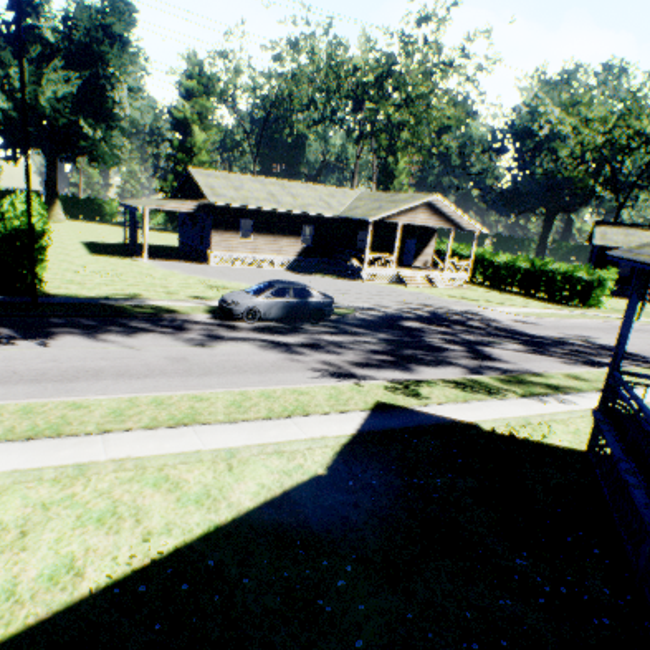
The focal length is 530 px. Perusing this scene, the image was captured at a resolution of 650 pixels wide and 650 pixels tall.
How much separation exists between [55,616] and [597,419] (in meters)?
10.7

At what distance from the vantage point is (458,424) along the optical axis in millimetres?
12833

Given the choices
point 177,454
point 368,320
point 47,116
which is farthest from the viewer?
point 47,116

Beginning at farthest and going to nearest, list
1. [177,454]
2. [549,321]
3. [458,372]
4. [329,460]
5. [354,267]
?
[354,267]
[549,321]
[458,372]
[329,460]
[177,454]

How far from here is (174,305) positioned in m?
23.2

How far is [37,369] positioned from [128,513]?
7.51 metres

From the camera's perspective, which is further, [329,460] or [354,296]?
[354,296]

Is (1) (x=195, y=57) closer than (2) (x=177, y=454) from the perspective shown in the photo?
No

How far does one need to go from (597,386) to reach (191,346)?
44.8 ft

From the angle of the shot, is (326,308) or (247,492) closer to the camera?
(247,492)

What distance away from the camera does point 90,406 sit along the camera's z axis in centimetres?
1136

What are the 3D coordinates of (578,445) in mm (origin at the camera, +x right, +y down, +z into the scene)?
(6087, 2935, 12620)

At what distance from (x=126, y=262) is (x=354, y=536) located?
3246cm

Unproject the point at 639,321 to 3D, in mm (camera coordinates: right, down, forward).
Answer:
(20247, -83, 34756)

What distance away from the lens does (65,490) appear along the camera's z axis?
26.9 feet

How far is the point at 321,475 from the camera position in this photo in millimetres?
9667

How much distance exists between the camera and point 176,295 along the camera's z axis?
86.0 ft

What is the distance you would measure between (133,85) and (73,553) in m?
68.6

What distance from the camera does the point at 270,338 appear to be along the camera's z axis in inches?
776

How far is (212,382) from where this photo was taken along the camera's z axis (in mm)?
14117

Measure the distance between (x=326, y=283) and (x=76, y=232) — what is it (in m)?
31.4

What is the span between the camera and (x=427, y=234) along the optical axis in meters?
47.6

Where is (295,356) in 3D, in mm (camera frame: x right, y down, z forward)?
(-996, 1096, 17608)
